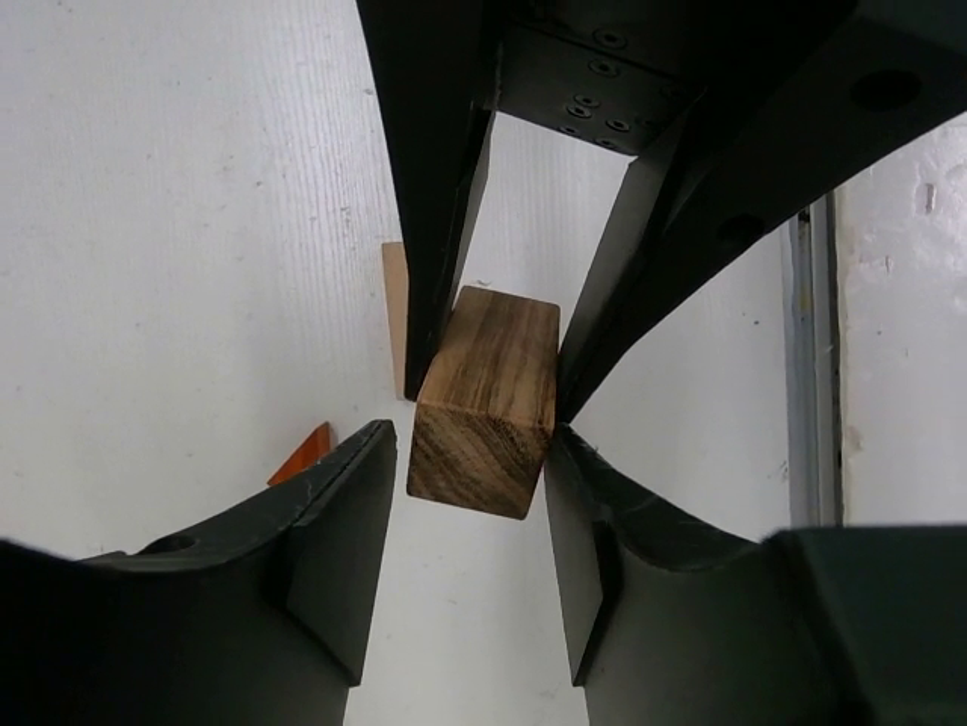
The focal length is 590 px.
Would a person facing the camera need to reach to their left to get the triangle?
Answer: no
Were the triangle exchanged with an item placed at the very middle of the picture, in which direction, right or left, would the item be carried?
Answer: left
